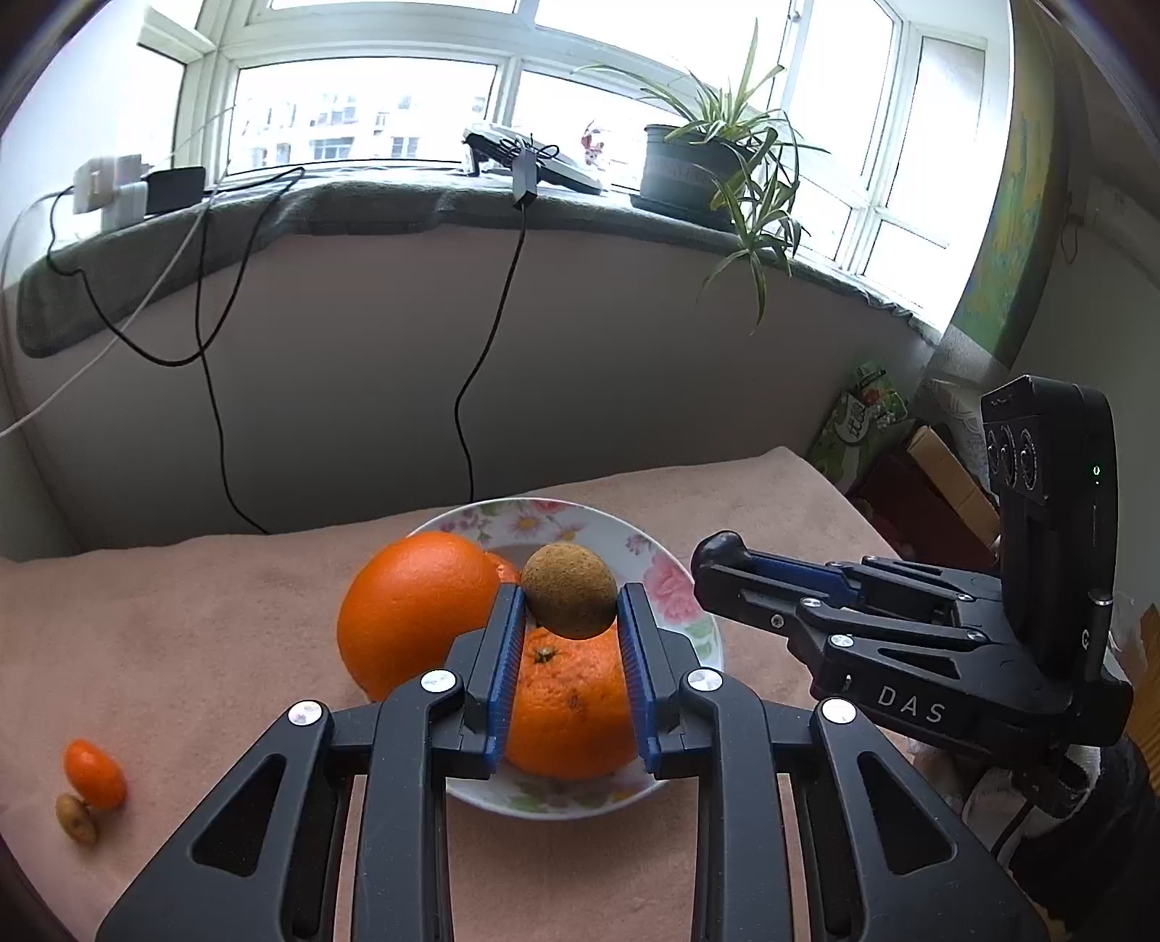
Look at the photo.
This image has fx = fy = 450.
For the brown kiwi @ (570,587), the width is 2.5 centimeters.
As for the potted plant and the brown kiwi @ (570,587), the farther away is the potted plant.
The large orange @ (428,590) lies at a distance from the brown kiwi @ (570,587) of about 6.0 centimeters.
